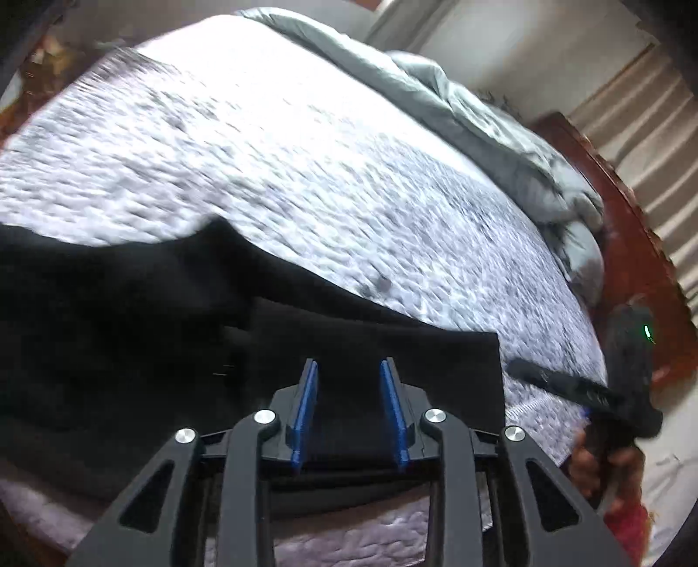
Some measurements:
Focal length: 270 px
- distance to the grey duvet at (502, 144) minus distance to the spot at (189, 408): 597 mm.
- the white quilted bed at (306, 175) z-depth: 317 mm.
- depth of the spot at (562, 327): 514 mm.
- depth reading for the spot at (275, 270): 203 mm.
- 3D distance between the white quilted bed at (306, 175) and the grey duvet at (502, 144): 838 mm.
